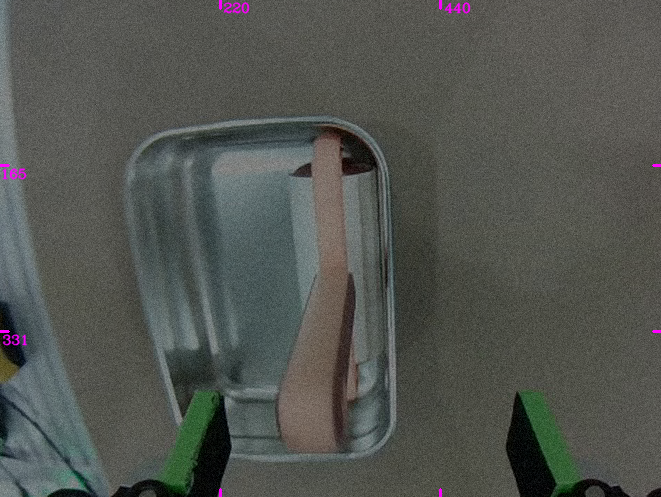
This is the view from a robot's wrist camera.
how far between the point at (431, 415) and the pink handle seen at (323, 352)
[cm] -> Roughly 19.8 cm.
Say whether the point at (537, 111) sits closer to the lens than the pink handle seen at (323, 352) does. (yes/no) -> No.
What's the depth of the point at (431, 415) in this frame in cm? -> Roughly 32.1 cm.
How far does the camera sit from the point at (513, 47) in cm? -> Roughly 25.1 cm.
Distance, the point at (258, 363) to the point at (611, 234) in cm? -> Roughly 23.7 cm.
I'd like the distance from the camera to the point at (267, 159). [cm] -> Roughly 28.2 cm.
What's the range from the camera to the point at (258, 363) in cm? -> Roughly 32.0 cm.
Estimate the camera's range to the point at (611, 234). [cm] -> Roughly 27.4 cm.
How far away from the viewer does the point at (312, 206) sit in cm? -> Roughly 24.1 cm.
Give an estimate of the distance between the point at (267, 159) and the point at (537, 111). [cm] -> Roughly 15.4 cm.
